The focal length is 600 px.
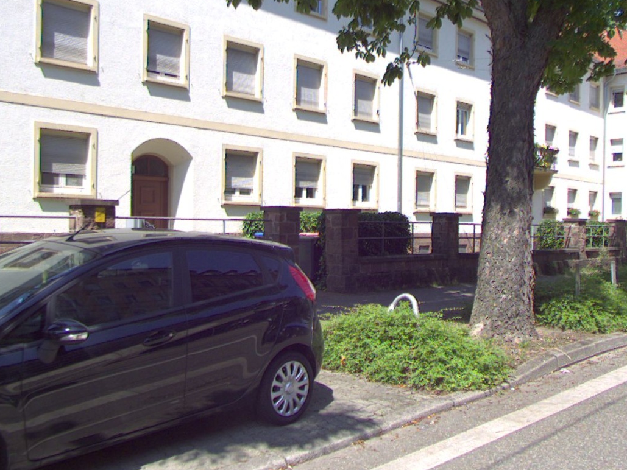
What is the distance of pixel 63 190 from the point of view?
46.2 feet

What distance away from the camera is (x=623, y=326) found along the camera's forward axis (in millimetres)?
8661

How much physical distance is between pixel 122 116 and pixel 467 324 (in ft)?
33.9

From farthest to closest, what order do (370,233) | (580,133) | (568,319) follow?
(580,133) > (370,233) > (568,319)

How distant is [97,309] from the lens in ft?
15.4

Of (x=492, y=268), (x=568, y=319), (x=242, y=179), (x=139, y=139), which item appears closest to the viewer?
(x=492, y=268)

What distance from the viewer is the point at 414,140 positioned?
23372 millimetres

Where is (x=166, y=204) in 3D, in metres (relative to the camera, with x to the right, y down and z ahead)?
(-4.12, -0.83, 16.66)

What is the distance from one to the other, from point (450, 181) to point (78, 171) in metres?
15.6

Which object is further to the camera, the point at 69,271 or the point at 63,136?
the point at 63,136

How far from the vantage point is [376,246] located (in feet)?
44.2

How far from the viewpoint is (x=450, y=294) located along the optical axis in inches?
472

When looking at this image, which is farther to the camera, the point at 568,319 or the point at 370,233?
the point at 370,233

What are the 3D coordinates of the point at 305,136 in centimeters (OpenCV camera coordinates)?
(-28, -305, 1936)

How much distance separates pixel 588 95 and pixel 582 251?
1805cm

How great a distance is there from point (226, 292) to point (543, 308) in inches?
241

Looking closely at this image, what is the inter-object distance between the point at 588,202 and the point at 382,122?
18059mm

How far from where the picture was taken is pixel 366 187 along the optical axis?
22.2 meters

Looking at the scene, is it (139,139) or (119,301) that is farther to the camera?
(139,139)

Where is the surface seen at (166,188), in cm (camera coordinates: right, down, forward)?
(-411, -125, 1665)

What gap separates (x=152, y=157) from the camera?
16.4m

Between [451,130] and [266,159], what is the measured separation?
9.97 m

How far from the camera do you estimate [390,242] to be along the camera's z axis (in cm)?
1387
